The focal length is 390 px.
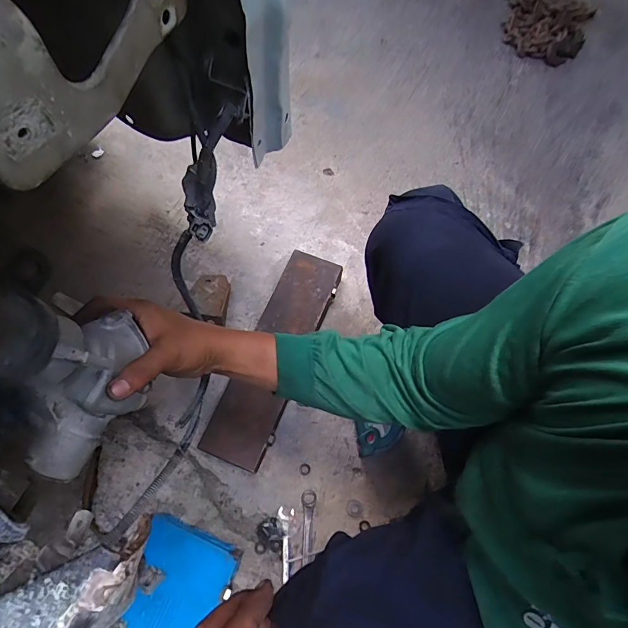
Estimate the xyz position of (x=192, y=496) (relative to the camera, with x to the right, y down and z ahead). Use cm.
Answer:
(-20.6, 31.0, 65.5)

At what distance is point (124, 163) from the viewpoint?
1016mm

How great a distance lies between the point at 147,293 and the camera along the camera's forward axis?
85.5cm

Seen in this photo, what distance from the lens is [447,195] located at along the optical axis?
454 millimetres

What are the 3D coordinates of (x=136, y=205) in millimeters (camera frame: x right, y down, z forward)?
(-440, -269, 956)

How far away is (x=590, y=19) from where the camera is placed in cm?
139.5

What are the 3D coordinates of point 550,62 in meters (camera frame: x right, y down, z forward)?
(0.813, -0.863, 1.326)

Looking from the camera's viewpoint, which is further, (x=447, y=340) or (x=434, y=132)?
(x=434, y=132)

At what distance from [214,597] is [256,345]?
1.366 feet

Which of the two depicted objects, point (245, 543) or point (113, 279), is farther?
point (113, 279)

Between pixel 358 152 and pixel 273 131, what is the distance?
2.114 feet

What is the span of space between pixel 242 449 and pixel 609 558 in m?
0.545

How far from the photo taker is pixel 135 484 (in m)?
0.660

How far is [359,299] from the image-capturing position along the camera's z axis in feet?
2.736

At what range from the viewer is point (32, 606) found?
196 millimetres

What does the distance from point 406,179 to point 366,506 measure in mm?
770

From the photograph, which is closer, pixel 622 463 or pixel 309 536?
pixel 622 463

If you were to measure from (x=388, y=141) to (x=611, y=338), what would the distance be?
3.281 feet

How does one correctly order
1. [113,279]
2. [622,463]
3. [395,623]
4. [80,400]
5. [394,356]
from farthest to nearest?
[113,279]
[394,356]
[80,400]
[395,623]
[622,463]

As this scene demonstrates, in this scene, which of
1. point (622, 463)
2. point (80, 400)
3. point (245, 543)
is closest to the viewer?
point (622, 463)

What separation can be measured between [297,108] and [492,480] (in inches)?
42.89

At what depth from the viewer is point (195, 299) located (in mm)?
817

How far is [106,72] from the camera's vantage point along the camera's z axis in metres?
0.224
